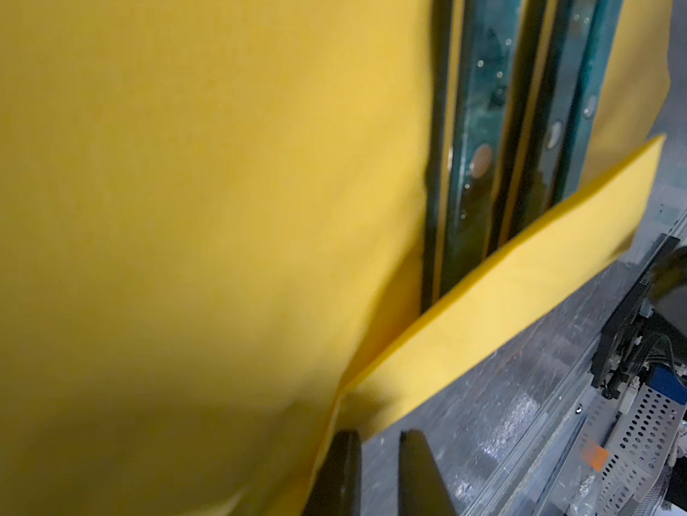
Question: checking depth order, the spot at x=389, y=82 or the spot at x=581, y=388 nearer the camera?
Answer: spot at x=389, y=82

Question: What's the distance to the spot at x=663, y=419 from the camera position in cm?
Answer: 71

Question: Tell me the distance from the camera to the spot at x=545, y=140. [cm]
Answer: 9

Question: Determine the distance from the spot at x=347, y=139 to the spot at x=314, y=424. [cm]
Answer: 6

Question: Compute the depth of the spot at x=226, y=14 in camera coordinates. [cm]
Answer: 4

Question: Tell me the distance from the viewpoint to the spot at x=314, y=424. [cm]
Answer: 9

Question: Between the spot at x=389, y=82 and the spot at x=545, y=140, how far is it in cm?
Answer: 5

